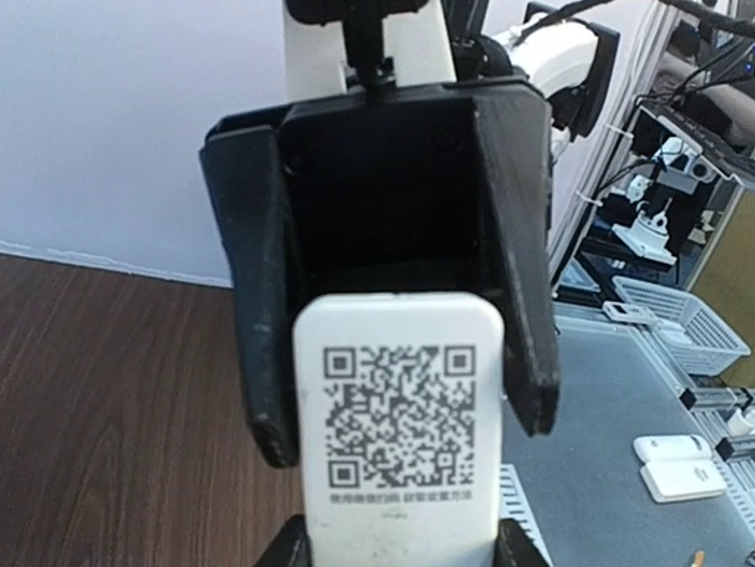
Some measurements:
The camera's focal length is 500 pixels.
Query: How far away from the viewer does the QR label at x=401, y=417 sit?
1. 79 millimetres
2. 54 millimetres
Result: 1
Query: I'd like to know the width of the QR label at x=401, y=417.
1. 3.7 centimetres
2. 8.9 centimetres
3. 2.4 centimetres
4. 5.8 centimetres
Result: 3
